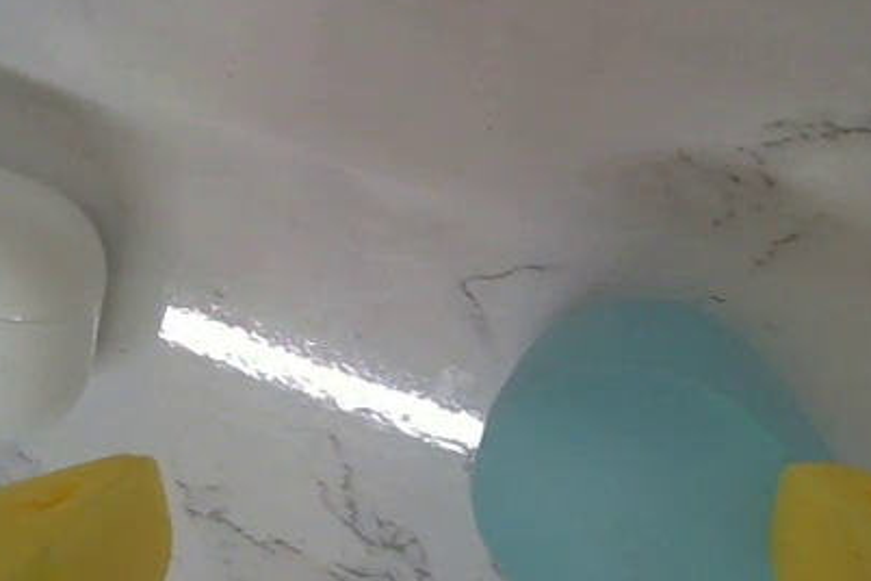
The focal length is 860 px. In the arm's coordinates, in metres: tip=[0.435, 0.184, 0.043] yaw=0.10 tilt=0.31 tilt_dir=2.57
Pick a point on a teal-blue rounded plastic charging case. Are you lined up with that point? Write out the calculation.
Teal-blue rounded plastic charging case: pixel (640, 478)
Going straight down, the gripper lands at: (487, 451)
Error right in the picture ≈ 0.018 m
Error up in the picture ≈ 0.000 m
Picture right, in the arm's axes = (cos(yaw), sin(yaw)) = (cos(0.10), sin(0.10)) = (0.995, 0.100)
Picture up, in the arm's axes = (-sin(yaw), cos(yaw)) = (-0.100, 0.995)
Move = error right × picture right + error up × picture up = 0.018 × (0.995, 0.100) + 0.000 × (-0.100, 0.995) = (0.018, 0.002) m
Target = tip + move = (0.435, 0.184) + (0.018, 0.002) = (0.453, 0.186) m
Distance to move = √(0.018² + 0.002²) = 0.018 m
Lined up (within 0.02 m)? 0.018 < 0.02, so yes
